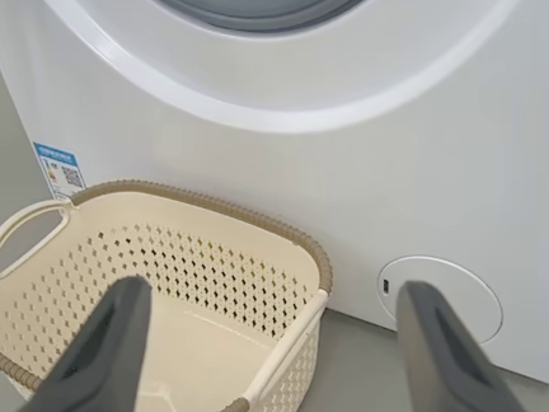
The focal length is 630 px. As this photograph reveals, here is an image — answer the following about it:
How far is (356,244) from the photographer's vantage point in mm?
514

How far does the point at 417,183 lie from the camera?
447 millimetres

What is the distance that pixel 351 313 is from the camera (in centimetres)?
57.2

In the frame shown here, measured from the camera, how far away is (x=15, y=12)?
0.543 m

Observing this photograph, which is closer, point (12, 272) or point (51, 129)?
point (12, 272)

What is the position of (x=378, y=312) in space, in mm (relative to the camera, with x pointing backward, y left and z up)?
(-551, -91, -93)

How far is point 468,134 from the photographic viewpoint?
1.320ft

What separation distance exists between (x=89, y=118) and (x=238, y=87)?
0.571ft

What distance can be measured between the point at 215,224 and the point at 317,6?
22.1 centimetres

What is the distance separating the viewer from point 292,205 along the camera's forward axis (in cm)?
52.3

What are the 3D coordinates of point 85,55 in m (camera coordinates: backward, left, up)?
(-0.533, 0.164, 0.131)

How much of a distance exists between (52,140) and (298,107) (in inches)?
11.72

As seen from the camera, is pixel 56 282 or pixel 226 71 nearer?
pixel 226 71

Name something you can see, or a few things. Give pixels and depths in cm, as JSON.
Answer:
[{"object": "cream basket", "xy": [254, 246], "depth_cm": 54.4}, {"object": "washing machine", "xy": [456, 70], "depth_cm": 38.1}]

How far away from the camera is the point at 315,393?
0.531 m

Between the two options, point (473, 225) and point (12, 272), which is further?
point (12, 272)

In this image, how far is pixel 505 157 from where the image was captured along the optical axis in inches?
15.69

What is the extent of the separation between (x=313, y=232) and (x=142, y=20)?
22.4 cm
